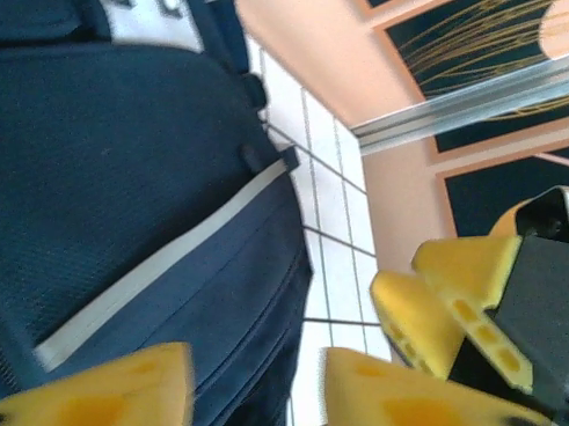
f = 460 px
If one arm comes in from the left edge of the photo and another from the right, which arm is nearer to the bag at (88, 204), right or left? left
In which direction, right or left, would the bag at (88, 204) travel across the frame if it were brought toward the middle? right
